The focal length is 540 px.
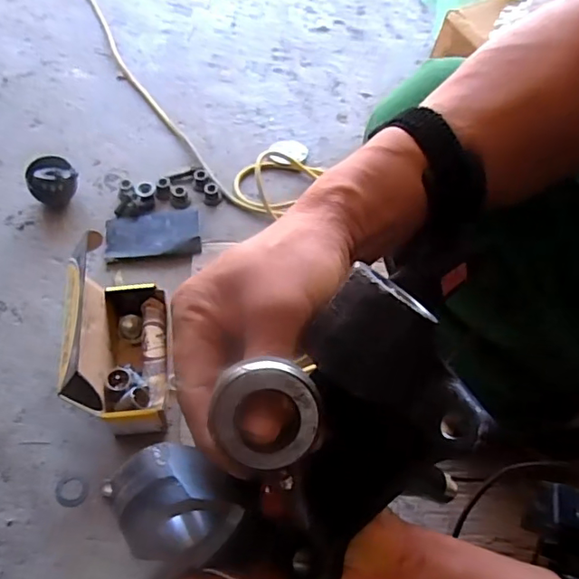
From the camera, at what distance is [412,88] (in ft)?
1.36

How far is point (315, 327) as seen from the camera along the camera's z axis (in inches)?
9.36

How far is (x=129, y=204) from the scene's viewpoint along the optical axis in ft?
2.66

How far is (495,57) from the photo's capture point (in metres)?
0.32

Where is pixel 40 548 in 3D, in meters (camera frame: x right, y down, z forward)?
(-0.278, 0.288, 0.542)

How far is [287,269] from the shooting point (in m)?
0.25

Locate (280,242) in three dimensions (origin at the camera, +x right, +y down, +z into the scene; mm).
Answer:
(-6, -20, 260)

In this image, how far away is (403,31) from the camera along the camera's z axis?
1112 mm

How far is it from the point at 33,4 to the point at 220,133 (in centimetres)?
48.9

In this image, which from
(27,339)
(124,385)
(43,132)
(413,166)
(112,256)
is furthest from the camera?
(43,132)

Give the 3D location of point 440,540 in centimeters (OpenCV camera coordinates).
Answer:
(7.7, 13.0, 26.5)

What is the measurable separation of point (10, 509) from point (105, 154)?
0.56 m

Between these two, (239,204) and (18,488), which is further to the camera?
(239,204)

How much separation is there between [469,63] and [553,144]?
2.60 inches

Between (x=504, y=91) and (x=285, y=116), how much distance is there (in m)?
0.68

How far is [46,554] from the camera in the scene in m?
0.54

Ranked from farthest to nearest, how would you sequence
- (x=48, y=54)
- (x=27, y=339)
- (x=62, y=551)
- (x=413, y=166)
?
1. (x=48, y=54)
2. (x=27, y=339)
3. (x=62, y=551)
4. (x=413, y=166)

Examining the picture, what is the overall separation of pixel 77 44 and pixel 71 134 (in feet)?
0.75

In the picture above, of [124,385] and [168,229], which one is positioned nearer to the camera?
[124,385]

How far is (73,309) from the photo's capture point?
54.5 cm

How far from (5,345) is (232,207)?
1.232ft

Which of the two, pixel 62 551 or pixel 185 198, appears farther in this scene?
pixel 185 198

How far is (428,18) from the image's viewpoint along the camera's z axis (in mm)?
1123
